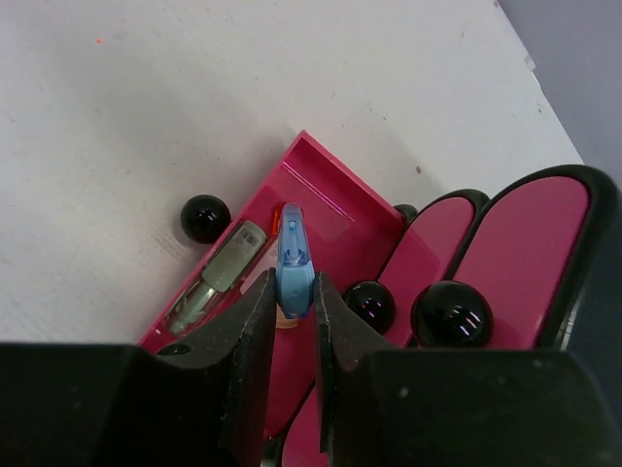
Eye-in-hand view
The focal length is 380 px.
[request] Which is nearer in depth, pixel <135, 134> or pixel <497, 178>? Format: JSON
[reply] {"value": "pixel <135, 134>"}
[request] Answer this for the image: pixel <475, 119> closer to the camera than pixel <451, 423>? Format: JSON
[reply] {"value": false}
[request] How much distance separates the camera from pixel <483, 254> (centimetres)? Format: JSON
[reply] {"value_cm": 17.8}
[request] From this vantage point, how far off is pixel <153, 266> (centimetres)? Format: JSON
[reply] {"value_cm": 24.1}
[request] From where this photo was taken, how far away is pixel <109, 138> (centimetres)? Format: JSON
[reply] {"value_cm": 23.6}
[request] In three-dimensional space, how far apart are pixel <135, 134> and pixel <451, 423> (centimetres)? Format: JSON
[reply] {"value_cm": 25.9}
